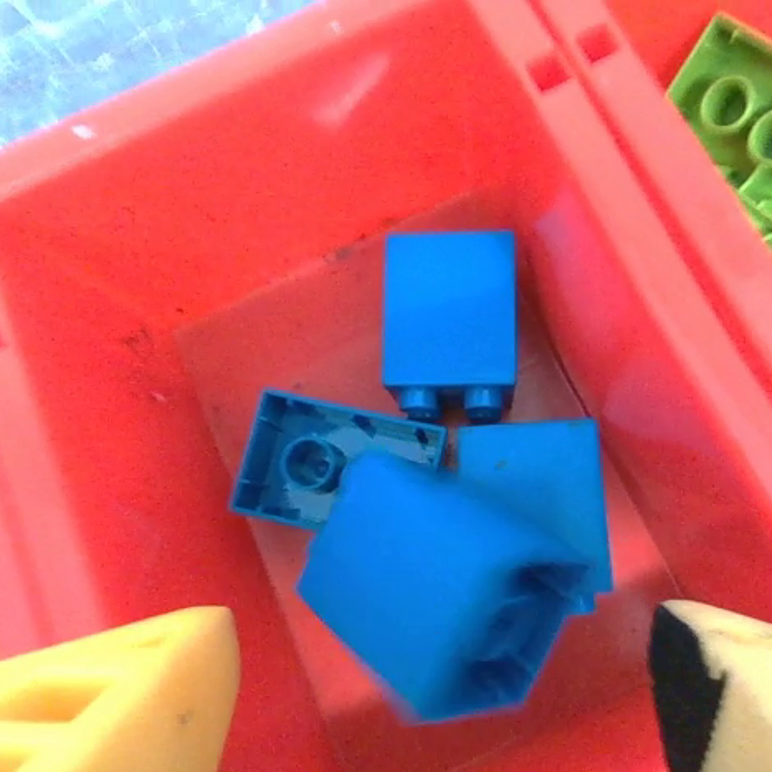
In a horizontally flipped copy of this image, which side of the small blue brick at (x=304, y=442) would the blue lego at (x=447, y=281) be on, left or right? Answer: Left
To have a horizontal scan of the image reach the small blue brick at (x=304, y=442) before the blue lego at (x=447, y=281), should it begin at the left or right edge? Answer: Left
